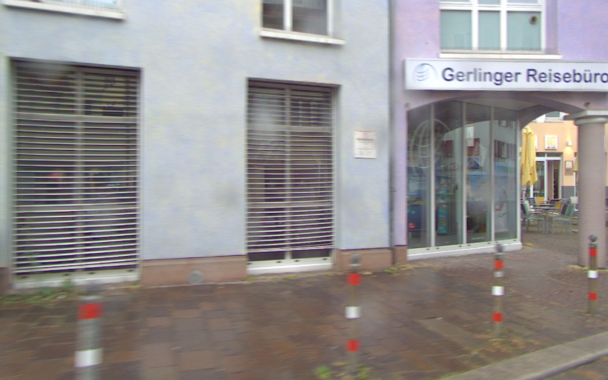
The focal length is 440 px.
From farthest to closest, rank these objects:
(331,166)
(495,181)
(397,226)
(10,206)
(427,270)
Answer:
(495,181) → (427,270) → (397,226) → (331,166) → (10,206)

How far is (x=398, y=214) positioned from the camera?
7598 mm

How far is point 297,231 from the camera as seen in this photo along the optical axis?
6.88 meters

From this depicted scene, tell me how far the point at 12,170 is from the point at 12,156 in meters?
0.22

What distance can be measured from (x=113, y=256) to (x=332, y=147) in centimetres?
371

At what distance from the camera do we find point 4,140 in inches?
208

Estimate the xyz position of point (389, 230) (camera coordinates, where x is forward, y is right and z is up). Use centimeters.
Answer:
(745, 140, -64)

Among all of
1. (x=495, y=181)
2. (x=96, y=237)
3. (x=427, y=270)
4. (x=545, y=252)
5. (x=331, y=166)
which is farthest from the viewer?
(x=495, y=181)

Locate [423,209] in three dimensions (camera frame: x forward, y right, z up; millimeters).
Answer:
(8697, 2296, -369)

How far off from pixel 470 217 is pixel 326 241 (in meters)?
5.36

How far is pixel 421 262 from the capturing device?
7.58 metres

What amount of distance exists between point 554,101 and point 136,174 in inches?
279

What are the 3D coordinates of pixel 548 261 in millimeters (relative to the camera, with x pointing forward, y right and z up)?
(8189, 4359, -1220)

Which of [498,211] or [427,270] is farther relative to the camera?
[498,211]

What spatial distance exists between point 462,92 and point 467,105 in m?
2.47

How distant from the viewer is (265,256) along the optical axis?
6771 mm

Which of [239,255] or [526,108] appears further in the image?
[526,108]

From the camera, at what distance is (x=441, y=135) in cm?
1192

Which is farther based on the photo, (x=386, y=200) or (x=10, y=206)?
(x=386, y=200)

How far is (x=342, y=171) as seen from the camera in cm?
696

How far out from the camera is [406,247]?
8.23 meters

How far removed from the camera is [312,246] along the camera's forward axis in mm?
7059

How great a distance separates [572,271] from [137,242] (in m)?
6.91
